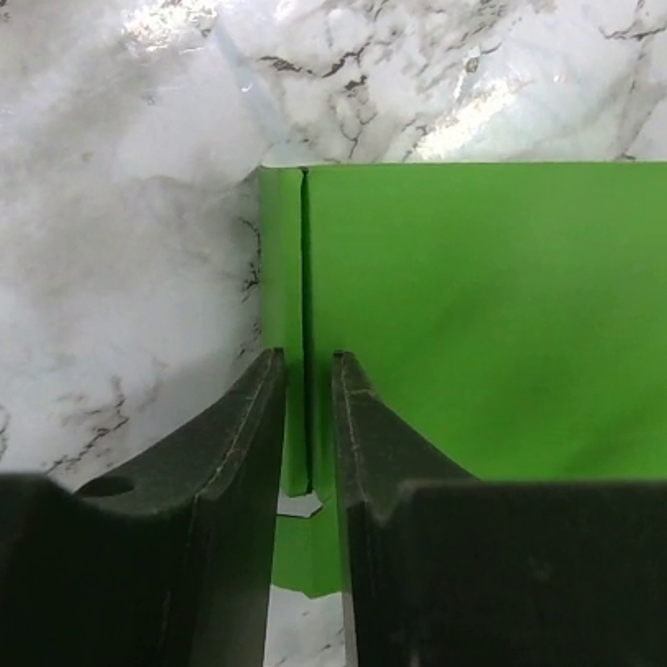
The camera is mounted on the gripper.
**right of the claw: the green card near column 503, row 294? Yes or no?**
Yes.

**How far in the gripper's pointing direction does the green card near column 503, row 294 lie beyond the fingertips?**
2.3 centimeters.

